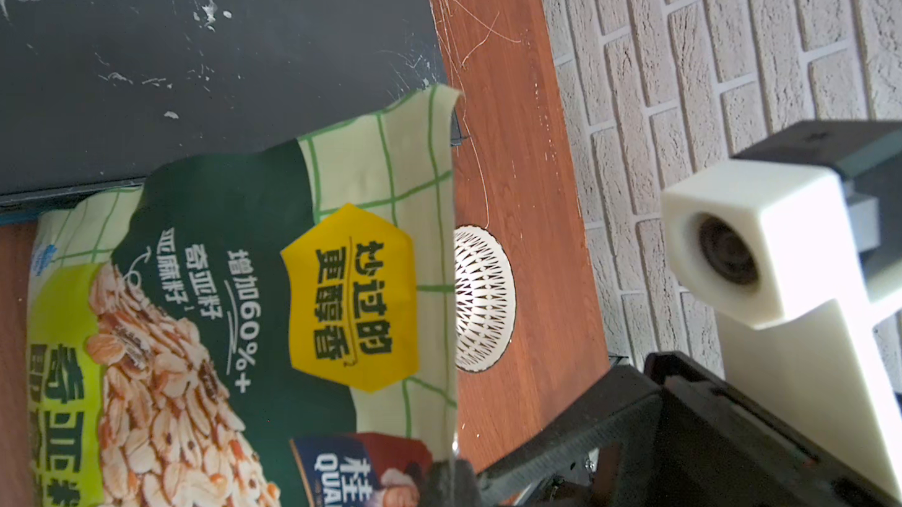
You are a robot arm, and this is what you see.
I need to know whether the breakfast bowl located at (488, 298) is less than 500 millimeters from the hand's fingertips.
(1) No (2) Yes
(2) Yes
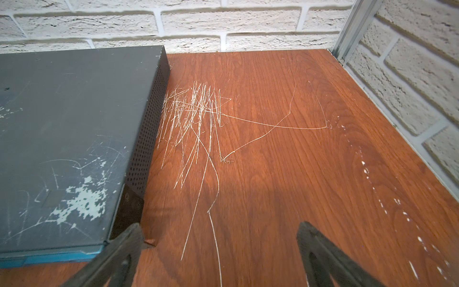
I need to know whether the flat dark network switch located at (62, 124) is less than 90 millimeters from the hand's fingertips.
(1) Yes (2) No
(2) No
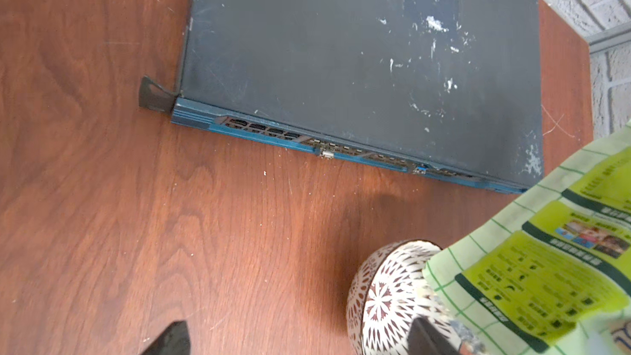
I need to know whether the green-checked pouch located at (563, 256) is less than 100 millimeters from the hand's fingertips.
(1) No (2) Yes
(1) No
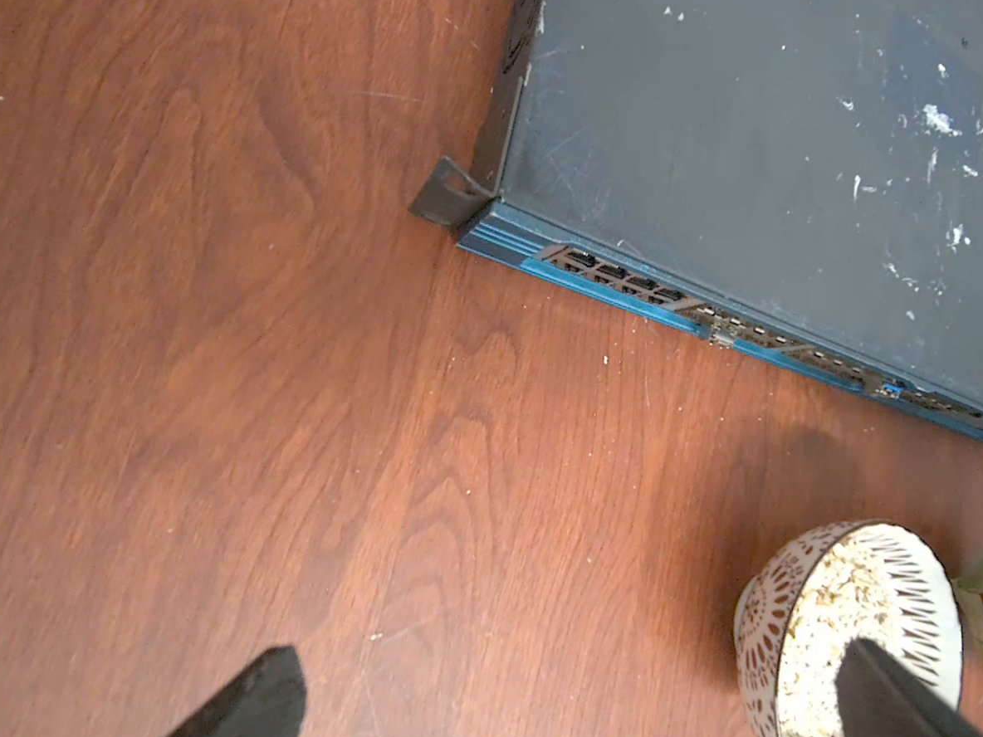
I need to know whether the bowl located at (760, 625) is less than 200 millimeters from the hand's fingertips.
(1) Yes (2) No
(1) Yes
